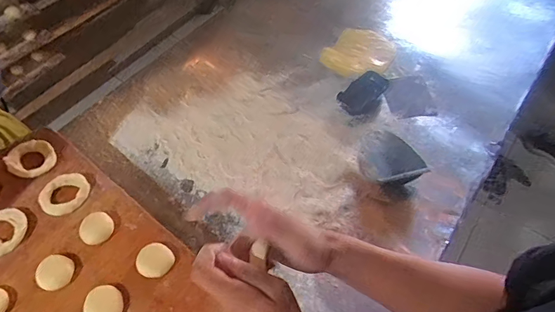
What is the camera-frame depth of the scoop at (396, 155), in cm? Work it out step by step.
Edges: (359, 167), (428, 167)
Actual size parallel to the image plane ≈ 11.8 cm
Size in pixels = 428 − 359 = 69 px
Focal length ≈ 410 px
Depth = focal length × actual size ÷ size in pixels = 410 × 11.8 ÷ 69 = 70.1 cm
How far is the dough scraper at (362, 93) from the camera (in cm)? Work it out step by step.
Edges: (345, 110), (385, 78)
Actual size parallel to the image plane ≈ 9.9 cm
Size in pixels = √((385 − 345)² + (110 − 78)²) = 51 px
Depth = focal length × actual size ÷ size in pixels = 410 × 9.9 ÷ 51 = 79.6 cm
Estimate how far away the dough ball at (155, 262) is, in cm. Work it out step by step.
Edges: (135, 260), (175, 260)
Actual size parallel to the image plane ≈ 5.2 cm
Size in pixels = 175 − 135 = 40 px
Depth = focal length × actual size ÷ size in pixels = 410 × 5.2 ÷ 40 = 53.3 cm
